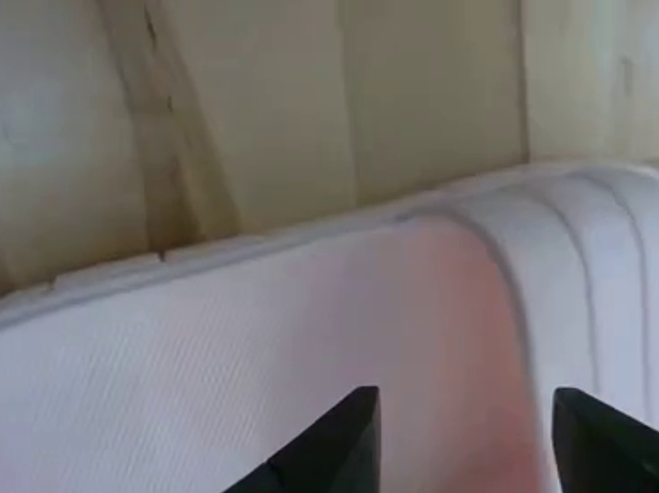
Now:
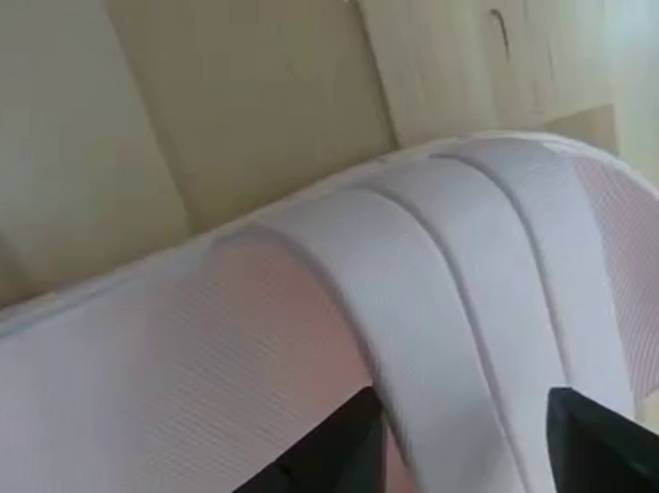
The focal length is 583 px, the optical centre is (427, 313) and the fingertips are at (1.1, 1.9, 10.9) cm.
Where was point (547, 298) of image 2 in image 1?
[644, 311]
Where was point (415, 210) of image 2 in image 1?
[565, 218]
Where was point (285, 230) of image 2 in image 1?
[470, 215]
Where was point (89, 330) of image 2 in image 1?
[288, 273]
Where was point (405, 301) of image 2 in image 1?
[552, 289]
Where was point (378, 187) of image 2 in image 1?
[535, 192]
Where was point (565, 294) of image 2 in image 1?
[658, 307]
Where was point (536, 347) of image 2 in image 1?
[628, 353]
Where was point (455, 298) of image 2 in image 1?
[582, 297]
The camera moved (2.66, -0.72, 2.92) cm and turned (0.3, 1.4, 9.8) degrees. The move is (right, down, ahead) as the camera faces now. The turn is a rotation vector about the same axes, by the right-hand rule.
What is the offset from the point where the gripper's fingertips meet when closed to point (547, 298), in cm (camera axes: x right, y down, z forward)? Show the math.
In image 1: (644, 311)
Lens distortion: small
Without the rotation = (644, 311) rotated by (-0.3, -1.4, -9.8) degrees = (625, 279)
Shift in x = 625 - 547 = 78 px
Pixels from centre = 625 - 427 = 198 px
Depth = (focal length * move right - pixels from centre * move ahead) / shift = (583 * 2.66 - 198 * 2.92) / 78 = (1550.78 - 578.16) / 78 = 972.62 / 78 = 12.5 cm
Right of the camera = (x - centre x) * depth / focal length = (547 - 427) * 12.5 / 583 = 2.6 cm
Down from the camera = (y - centre y) * depth / focal length = (298 - 313) * 12.5 / 583 = -0.3 cm
From the fingertips = (right, down, depth) - fingertips = (2.6, -0.3, 12.5) - (1.1, 1.9, 10.9) = (1.5, -2.2, 1.6) cm
Between the fingers? no
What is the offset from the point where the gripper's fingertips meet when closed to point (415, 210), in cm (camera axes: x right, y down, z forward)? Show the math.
In image 1: (565, 218)
Lens distortion: small
Without the rotation = (565, 218) rotated by (-0.3, -1.4, -9.8) degrees = (532, 201)
Shift in x = 532 - 415 = 117 px
Pixels from centre = 532 - 427 = 105 px
Depth = (focal length * move right - pixels from centre * move ahead) / shift = (583 * 2.66 - 105 * 2.92) / 117 = (1550.78 - 306.6) / 117 = 1244.18 / 117 = 10.6 cm
Right of the camera = (x - centre x) * depth / focal length = (415 - 427) * 10.6 / 583 = -0.2 cm
Down from the camera = (y - centre y) * depth / focal length = (210 - 313) * 10.6 / 583 = -1.9 cm
From the fingertips = (right, down, depth) - fingertips = (-0.2, -1.9, 10.6) - (1.1, 1.9, 10.9) = (-1.3, -3.8, -0.3) cm
Between the fingers? no
